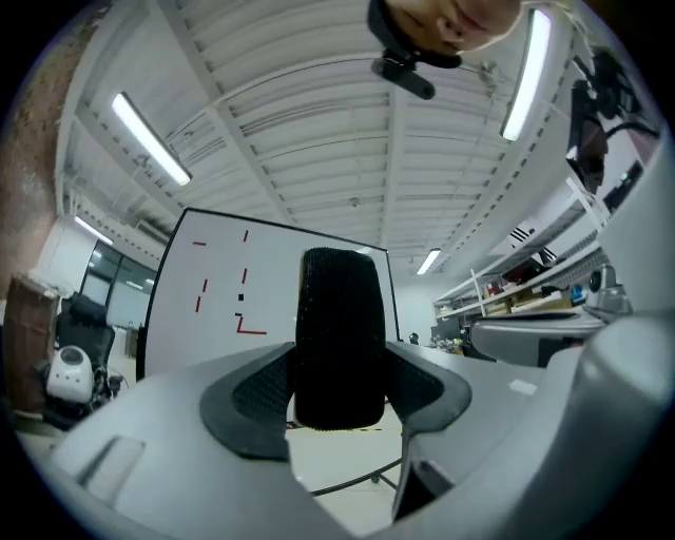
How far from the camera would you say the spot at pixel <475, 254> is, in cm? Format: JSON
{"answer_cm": 320}
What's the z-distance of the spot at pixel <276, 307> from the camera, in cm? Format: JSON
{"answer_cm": 64}
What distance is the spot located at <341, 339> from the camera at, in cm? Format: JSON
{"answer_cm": 10}
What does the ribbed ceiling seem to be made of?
White-painted metal
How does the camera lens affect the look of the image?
The wide fisheye lens bends straight lines and leaves the corners dark.
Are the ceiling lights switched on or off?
The ceiling lights are switched on.
